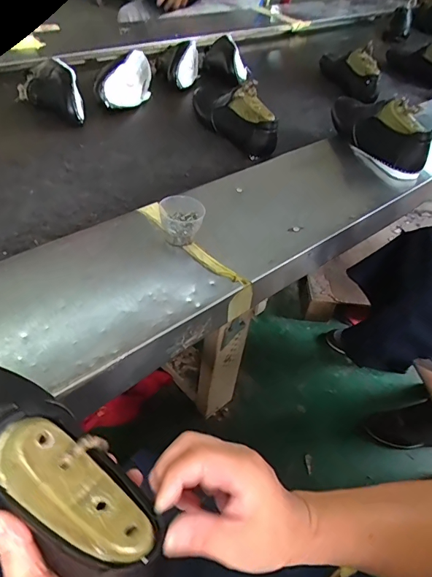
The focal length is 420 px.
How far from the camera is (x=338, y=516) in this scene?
0.324 m

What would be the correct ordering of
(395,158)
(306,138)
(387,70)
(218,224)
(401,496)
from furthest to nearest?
(387,70) > (306,138) > (395,158) > (218,224) > (401,496)

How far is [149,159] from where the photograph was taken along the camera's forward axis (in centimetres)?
84.0

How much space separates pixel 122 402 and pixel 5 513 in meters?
0.863

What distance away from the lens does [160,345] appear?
507 millimetres

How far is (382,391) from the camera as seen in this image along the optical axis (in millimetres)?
1258

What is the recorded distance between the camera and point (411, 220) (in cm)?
173.8

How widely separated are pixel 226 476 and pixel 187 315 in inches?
9.83

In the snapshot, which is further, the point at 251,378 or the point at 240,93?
the point at 251,378

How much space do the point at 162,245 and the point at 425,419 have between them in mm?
965

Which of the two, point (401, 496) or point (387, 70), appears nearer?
point (401, 496)

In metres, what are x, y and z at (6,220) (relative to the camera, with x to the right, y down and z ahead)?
(-0.333, -0.109, 0.669)

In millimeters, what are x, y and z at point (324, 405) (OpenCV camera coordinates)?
(320, 346, 1240)

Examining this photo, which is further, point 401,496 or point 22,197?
point 22,197

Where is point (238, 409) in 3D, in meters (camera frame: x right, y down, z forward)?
(0.063, 0.342, 1.190)

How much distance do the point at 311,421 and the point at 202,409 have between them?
32.4 cm

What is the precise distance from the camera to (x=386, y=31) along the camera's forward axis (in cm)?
180.0

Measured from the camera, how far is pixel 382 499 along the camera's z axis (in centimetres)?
35.1

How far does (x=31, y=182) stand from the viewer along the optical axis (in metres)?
0.748

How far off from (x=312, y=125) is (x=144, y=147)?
1.479ft

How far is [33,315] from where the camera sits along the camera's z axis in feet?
1.613

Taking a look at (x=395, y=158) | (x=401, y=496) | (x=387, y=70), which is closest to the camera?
(x=401, y=496)

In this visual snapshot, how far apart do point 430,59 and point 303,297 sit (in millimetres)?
876
